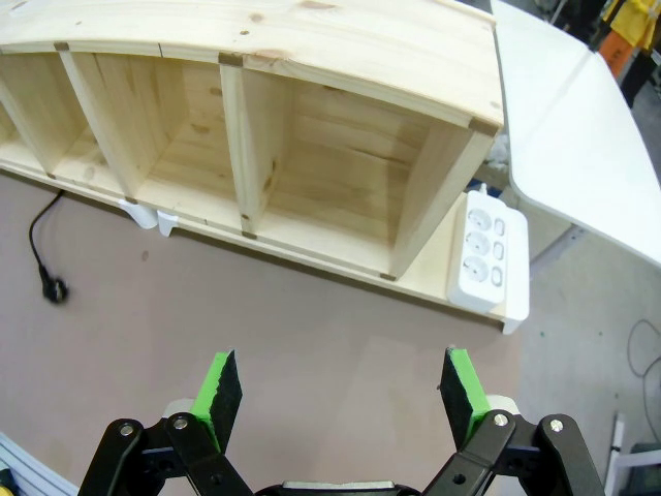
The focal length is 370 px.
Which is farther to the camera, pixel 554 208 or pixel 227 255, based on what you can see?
pixel 554 208

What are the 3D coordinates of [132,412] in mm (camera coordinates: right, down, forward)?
(-260, 205, 414)

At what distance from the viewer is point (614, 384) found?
1447 millimetres

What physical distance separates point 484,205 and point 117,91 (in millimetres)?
521

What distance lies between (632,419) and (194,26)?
7.483 feet

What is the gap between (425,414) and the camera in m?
0.467

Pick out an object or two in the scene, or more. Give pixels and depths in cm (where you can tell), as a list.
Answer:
- cable [32, 237]
- white table [579, 144]: 82.1 cm

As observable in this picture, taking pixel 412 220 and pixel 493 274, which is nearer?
pixel 412 220

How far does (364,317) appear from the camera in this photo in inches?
20.48

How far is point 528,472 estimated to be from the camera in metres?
0.084

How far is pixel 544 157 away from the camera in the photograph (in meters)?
0.761

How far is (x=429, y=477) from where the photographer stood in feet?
1.401

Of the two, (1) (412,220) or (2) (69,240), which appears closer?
(1) (412,220)

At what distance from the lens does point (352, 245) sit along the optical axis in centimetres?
49.0

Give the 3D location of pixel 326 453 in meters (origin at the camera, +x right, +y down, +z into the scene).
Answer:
(-0.005, 0.249, 0.430)

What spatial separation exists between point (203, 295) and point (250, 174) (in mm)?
208

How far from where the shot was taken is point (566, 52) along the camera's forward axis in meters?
1.131

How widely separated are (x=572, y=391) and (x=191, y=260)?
170.2cm
